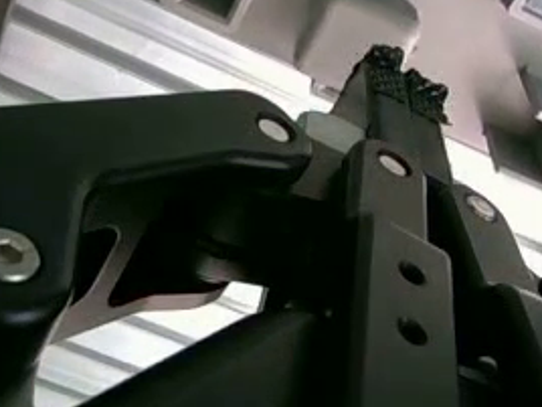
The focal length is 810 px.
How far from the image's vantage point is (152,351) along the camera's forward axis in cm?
50.5

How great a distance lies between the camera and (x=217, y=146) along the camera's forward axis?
105 millimetres

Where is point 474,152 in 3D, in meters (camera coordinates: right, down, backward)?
(0.105, -0.026, -0.408)

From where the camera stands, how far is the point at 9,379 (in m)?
0.08

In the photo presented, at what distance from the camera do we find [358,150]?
0.395ft

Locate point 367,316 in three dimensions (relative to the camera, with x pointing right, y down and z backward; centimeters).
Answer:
(1.0, 1.2, -8.2)

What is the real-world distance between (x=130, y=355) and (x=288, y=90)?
21.1 centimetres

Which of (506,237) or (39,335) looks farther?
(506,237)

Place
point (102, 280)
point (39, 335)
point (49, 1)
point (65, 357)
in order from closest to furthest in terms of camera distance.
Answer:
1. point (39, 335)
2. point (102, 280)
3. point (49, 1)
4. point (65, 357)

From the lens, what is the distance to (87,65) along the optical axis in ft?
1.31

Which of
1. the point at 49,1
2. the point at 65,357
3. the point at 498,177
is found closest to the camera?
the point at 49,1

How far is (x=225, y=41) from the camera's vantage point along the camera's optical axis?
1.260 ft

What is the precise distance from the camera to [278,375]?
80mm

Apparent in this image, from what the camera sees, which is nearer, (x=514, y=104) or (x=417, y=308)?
(x=417, y=308)

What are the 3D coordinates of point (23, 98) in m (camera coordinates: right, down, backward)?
(-0.125, -0.054, -0.414)

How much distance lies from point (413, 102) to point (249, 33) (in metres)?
0.23

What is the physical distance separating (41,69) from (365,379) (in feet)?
1.18

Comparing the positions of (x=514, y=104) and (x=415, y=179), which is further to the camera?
(x=514, y=104)

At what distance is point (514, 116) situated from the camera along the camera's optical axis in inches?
15.19

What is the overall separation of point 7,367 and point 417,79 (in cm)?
11.2

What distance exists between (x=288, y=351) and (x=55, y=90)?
1.151ft

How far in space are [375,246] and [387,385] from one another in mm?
23

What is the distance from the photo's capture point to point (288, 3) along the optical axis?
0.36 metres
